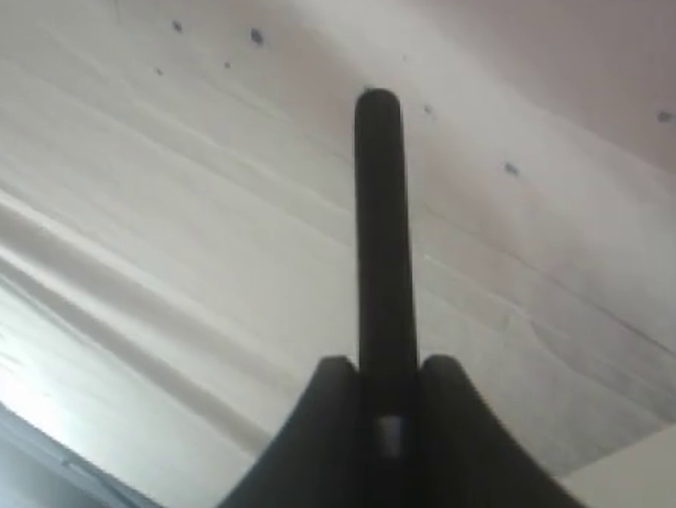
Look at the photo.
Please compare the surface at (643, 44) and the surface at (647, 414) and say which is nearer to the camera.
Options: the surface at (643, 44) | the surface at (647, 414)
the surface at (643, 44)

Taking the surface at (616, 149) as the reference, how far behind it is the surface at (44, 26) in depth?
Options: 20.1 cm | 10.8 cm
20.1 cm

When you look at this photo, can you tell me which of the two, the surface at (202, 68) or the surface at (496, 407), is positioned farther away from the camera that took it?
Options: the surface at (496, 407) | the surface at (202, 68)
the surface at (496, 407)

How far is the surface at (44, 26) away from the surface at (202, 68)?
Options: 7.2 cm | 15.3 cm
15.3 cm

What distance separates the surface at (481, 116) from the camera?
Options: 43.7 cm | 21.7 cm | 10.8 cm
43.7 cm

